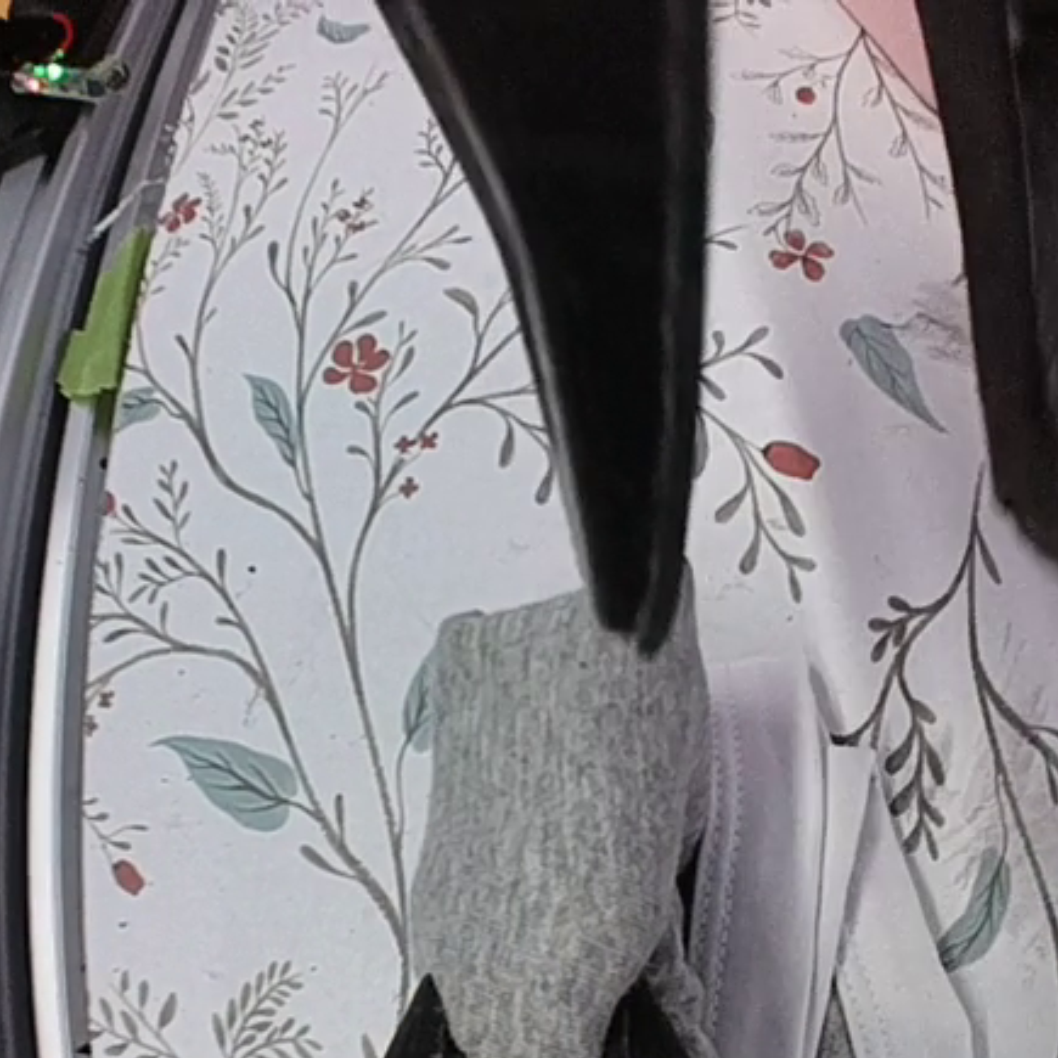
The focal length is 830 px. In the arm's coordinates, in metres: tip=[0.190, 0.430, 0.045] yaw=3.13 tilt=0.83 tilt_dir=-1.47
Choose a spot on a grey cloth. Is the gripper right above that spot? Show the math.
Grey cloth: pixel (572, 740)
Going straight down, the gripper lands at: (566, 971)
Offset right in the picture ≈ 0.008 m
Offset up in the picture ≈ 0.029 m
Picture right, in the arm's axes = (cos(yaw), sin(yaw)) = (cos(3.13), sin(3.13)) = (-1.000, 0.012)
Picture up, in the arm's axes = (-sin(yaw), cos(yaw)) = (-0.012, -1.000)
Move = offset right × picture right + offset up × picture up = 0.008 × (-1.000, 0.012) + 0.029 × (-0.012, -1.000) = (-0.008, -0.029) m
Goal = tip + move = (0.190, 0.430) + (-0.008, -0.029) = (0.182, 0.401) m
Distance to move = √((-0.008)² + (-0.029)²) = 0.030 m
Lined up (within 0.02 m)? 0.030 ≥ 0.02, so no
